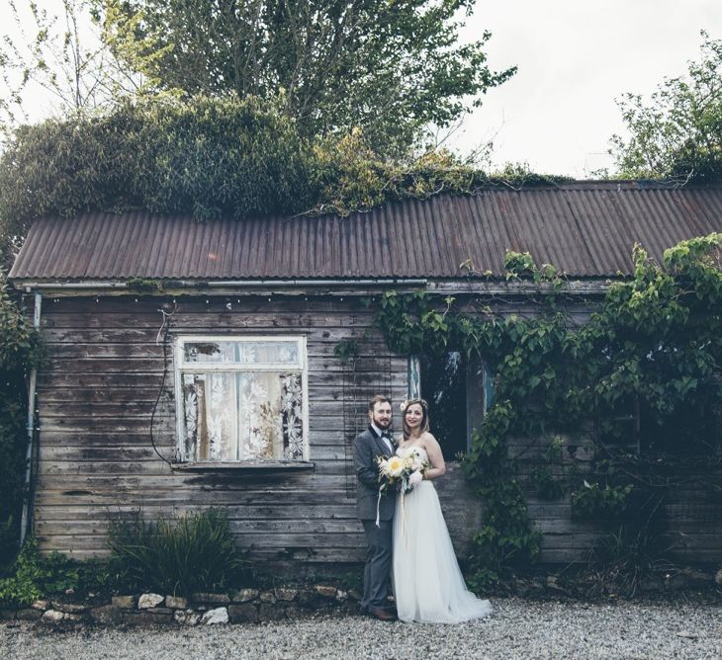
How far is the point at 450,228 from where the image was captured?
9680mm

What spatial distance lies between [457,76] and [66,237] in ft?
50.4

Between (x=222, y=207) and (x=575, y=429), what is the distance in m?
5.22

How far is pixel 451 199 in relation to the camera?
33.7 ft

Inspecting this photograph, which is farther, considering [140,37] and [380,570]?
[140,37]

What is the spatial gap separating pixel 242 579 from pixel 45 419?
2949mm

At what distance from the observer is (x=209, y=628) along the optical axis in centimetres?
752

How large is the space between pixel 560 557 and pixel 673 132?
11573 mm

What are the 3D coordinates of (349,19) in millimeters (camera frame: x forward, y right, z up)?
(19922, -299, 8179)

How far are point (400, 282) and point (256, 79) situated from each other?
1264cm

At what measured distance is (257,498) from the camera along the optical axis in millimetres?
8828

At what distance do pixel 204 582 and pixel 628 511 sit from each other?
491 cm

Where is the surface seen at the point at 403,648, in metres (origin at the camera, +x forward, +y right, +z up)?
(6.62, 0.37, -2.79)

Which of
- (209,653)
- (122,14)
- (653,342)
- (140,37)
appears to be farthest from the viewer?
(140,37)

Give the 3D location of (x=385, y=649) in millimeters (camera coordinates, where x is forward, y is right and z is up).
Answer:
(6629, 212, -2799)

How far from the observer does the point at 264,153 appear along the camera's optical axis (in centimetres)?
1000

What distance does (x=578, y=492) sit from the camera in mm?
8867

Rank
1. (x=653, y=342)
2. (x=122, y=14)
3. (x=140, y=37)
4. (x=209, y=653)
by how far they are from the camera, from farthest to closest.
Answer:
(x=140, y=37), (x=122, y=14), (x=653, y=342), (x=209, y=653)

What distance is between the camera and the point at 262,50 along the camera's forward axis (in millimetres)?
19812

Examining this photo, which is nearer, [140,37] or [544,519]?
[544,519]

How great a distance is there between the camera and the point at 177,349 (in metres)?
8.91

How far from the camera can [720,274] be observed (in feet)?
27.5

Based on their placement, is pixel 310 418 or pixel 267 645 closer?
pixel 267 645
